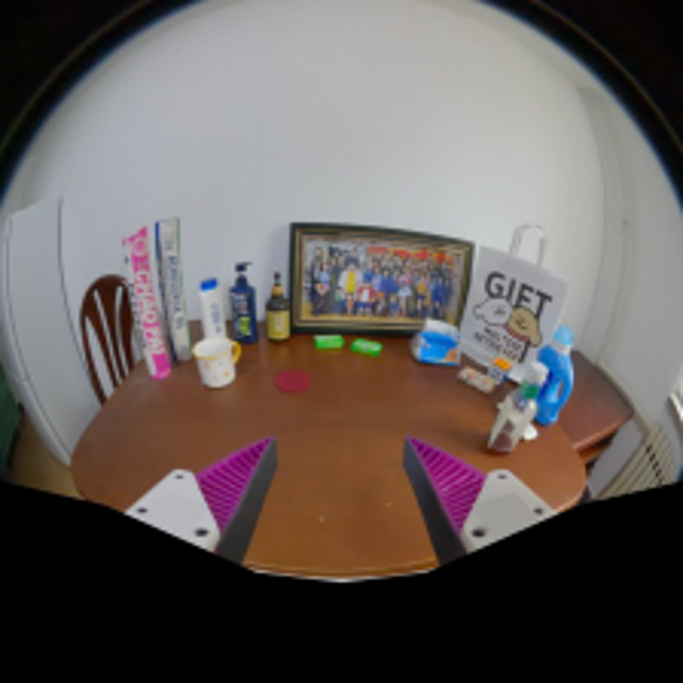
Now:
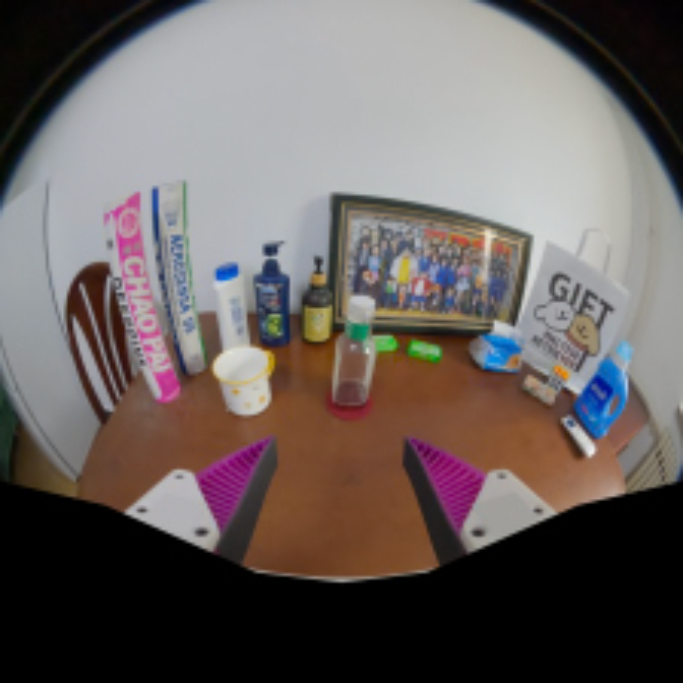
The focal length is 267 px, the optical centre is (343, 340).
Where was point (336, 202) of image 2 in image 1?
[293, 229]
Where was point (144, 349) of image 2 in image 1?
[146, 335]
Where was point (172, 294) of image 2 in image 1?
[168, 297]
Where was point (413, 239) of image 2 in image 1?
[357, 255]
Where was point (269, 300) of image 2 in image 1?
[240, 305]
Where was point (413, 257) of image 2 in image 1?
[358, 270]
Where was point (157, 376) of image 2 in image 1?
[153, 357]
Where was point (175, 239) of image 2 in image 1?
[171, 259]
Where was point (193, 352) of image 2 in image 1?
[182, 343]
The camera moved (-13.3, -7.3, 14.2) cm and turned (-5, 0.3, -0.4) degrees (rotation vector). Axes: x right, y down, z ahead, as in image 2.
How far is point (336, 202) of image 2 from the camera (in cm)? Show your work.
Same point in image 1: (293, 229)
Lens distortion: too large to triangulate
Depth by eye ~ 54.8 cm
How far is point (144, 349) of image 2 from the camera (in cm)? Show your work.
Same point in image 1: (146, 335)
Lens distortion: too large to triangulate
Depth by eye ~ 35.2 cm
